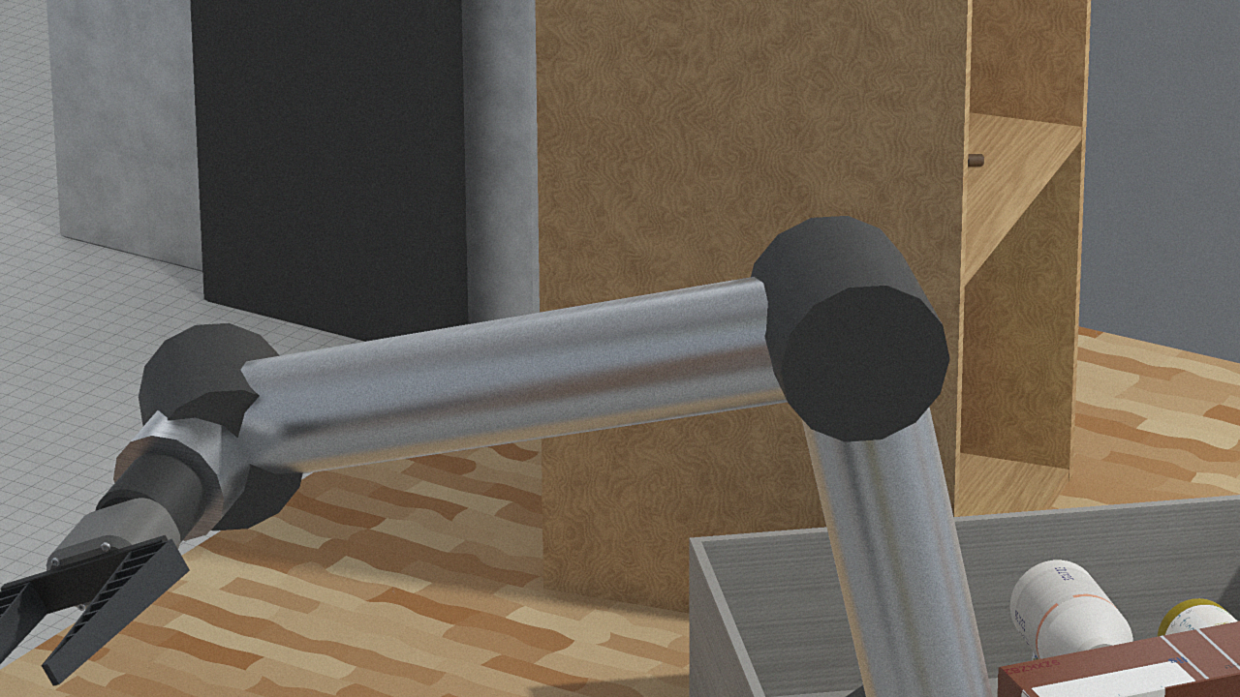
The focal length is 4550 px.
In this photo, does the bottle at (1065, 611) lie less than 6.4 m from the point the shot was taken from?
yes
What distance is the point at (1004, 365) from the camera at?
around 3.26 m
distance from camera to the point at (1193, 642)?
around 2.62 m
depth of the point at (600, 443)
around 3.06 m
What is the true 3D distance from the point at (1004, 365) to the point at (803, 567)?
around 0.38 m
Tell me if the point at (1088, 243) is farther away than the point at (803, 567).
yes
